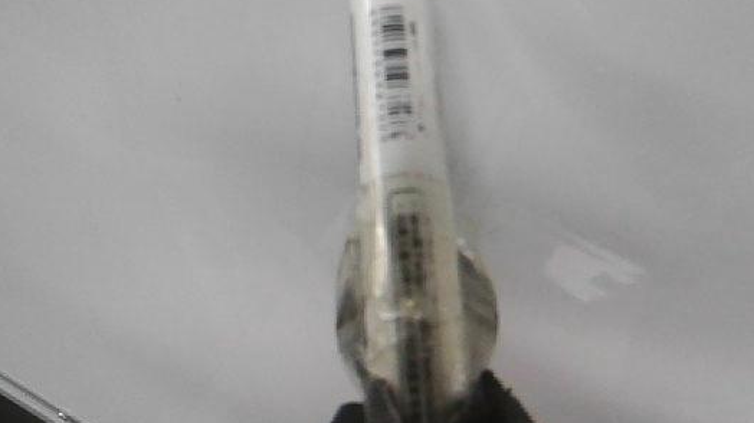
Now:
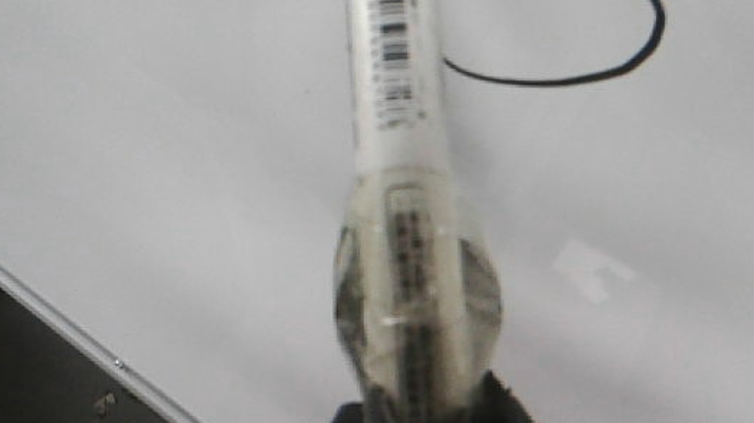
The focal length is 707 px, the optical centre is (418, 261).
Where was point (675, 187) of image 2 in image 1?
[551, 140]
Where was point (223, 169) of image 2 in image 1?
[114, 193]
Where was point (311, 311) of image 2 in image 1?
[230, 332]
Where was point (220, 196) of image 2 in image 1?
[118, 222]
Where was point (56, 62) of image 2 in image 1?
out of view
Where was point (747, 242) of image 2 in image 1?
[634, 188]
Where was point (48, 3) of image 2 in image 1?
out of view
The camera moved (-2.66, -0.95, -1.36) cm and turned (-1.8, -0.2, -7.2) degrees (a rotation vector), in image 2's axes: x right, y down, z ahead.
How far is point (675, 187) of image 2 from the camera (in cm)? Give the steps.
Same point in image 1: (551, 140)
Lens distortion: small
Corrected for the turn = (551, 140) rotated by (1.8, 0.2, 7.2) degrees = (570, 135)
Disparity in x = 570 − 675 = -105 px
Pixels from centre = 570 − 418 = 152 px
Depth = (focal length × move right − pixels from centre × move ahead) ÷ disparity = (707 × (-2.66) − 152 × (-1.36)) ÷ (-105) = (-1880.62 − (-206.72)) ÷ (-105) = -1673.9 ÷ (-105) = 15.9 cm
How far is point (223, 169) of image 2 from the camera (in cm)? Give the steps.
Same point in image 1: (114, 193)
Lens distortion: small
Corrected for the turn = (114, 193) rotated by (1.8, 0.2, 7.2) degrees = (128, 133)
Disparity in x = 128 − 223 = -95 px
Pixels from centre = 128 − 418 = -290 px
Depth = (focal length × move right − pixels from centre × move ahead) ÷ disparity = (707 × (-2.66) − (-290) × (-1.36)) ÷ (-95) = (-1880.62 − 394.4) ÷ (-95) = -2275.02 ÷ (-95) = 23.9 cm
